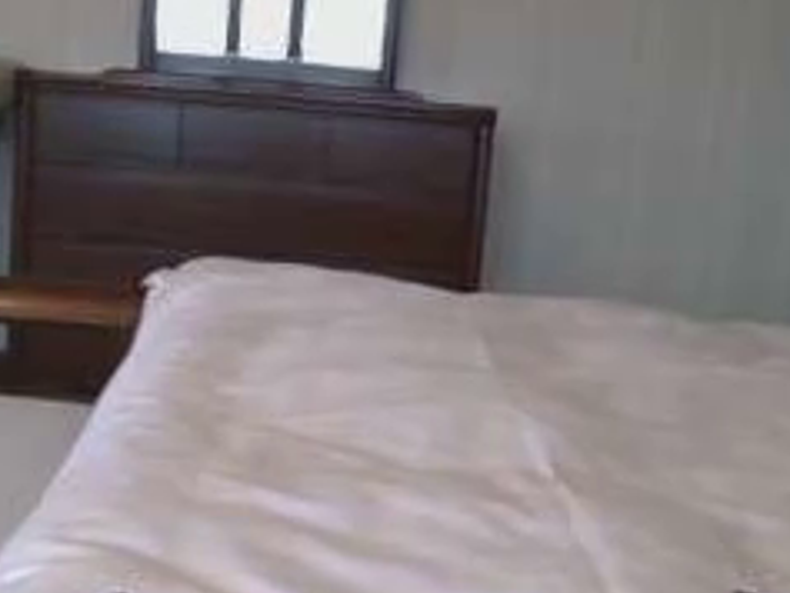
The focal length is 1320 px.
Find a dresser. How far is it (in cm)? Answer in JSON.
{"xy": [145, 171], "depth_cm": 315.2}
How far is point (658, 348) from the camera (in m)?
1.337
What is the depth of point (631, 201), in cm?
370.2
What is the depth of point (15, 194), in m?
3.150
